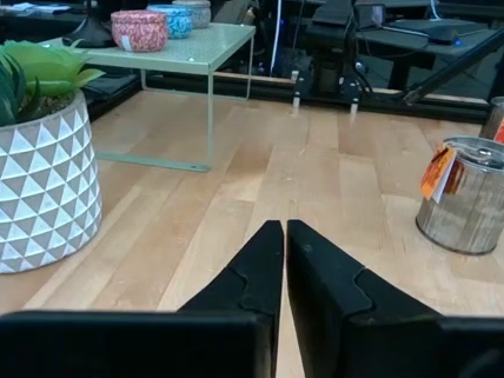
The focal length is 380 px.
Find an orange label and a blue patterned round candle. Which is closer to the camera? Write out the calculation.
Orange label: at (437, 171), depth ≈ 35.0 cm
Blue patterned round candle: at (178, 13), depth ≈ 51.2 cm
Depths: 35.0 < 51.2
Closer to the camera: orange label
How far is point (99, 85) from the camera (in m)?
0.70
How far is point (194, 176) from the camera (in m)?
0.46
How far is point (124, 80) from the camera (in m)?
0.74
